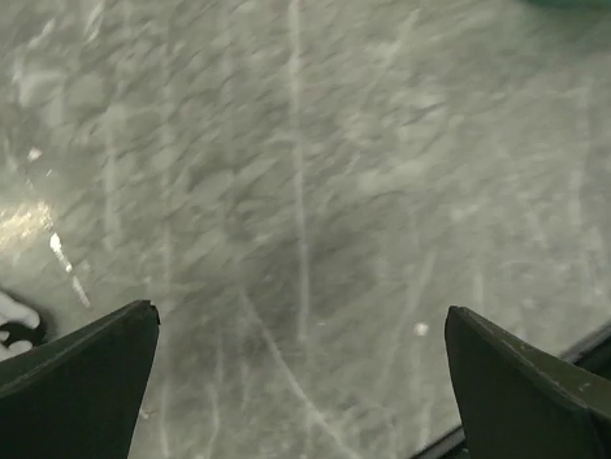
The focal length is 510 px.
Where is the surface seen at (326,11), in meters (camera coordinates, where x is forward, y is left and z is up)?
(0.317, -0.013, 0.133)

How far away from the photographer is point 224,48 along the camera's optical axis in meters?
0.295

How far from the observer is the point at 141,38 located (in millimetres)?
281

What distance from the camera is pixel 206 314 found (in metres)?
0.284

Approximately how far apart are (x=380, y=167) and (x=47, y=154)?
0.188 m

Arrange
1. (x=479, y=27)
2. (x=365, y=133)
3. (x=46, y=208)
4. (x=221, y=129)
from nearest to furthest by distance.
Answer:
(x=46, y=208), (x=221, y=129), (x=365, y=133), (x=479, y=27)

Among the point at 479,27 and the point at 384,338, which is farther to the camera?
the point at 479,27

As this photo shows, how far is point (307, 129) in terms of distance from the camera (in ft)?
1.014

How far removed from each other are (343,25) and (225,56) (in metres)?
0.079

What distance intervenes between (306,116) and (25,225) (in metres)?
0.164

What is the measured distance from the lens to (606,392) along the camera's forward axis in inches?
3.24

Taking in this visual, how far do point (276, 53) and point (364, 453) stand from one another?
0.819ft

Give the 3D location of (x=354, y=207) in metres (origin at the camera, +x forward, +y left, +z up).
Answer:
(0.317, -0.030, 0.013)

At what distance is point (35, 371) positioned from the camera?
0.091 meters

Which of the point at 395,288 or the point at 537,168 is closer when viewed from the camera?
the point at 395,288

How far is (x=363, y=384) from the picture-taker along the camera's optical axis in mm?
313

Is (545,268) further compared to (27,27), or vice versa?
(545,268)

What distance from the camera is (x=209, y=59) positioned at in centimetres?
29.2

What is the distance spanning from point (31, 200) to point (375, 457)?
0.810 feet

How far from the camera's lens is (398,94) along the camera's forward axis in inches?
13.00

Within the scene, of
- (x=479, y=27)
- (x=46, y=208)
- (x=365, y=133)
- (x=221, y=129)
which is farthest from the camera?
(x=479, y=27)

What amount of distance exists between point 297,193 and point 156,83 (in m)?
0.098

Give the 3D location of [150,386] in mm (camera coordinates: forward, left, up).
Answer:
(273, 84, -85)
